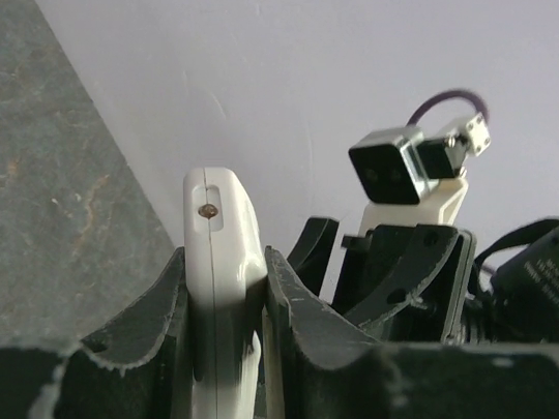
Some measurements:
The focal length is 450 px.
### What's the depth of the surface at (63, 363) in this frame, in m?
0.032 m.

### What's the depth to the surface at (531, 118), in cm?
67.1 cm.

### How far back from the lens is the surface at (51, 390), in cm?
3.0 cm.

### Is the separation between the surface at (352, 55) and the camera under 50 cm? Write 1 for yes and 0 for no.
0

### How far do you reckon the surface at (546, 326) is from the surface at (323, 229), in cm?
12.7 cm.

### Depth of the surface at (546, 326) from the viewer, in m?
0.249 m.

